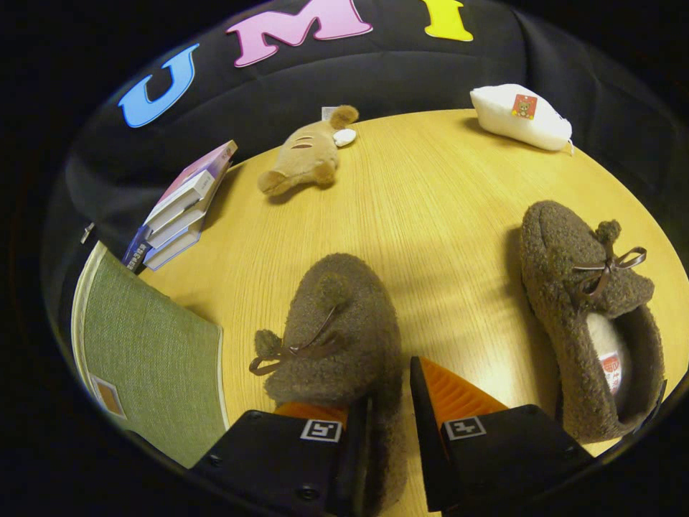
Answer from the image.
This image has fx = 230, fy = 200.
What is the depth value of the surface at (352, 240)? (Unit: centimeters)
25
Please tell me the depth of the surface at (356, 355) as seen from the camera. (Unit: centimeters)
11
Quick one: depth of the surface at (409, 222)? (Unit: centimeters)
24
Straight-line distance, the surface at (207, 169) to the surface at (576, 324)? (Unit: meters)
0.51
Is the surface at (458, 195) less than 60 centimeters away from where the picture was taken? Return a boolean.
true
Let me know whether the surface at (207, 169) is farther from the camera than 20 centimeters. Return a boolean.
true
